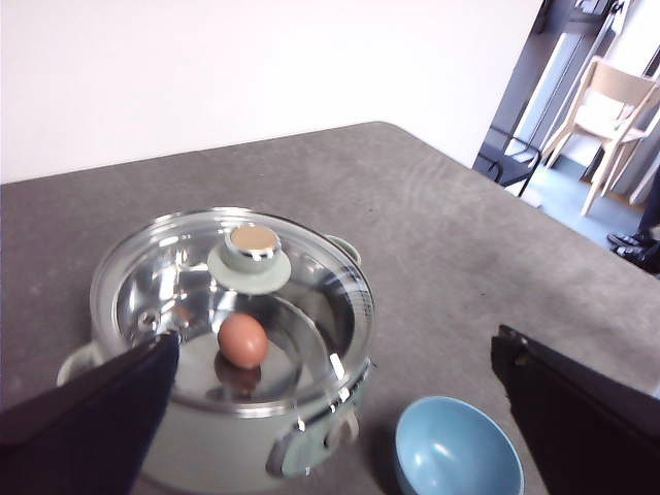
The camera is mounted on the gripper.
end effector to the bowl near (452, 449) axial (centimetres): 25
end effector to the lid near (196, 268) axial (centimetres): 33
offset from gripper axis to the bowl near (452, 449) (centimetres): 11 right and 28 down
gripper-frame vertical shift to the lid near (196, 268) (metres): 0.12 down
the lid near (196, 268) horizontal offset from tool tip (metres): 0.15 left
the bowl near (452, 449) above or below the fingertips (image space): below
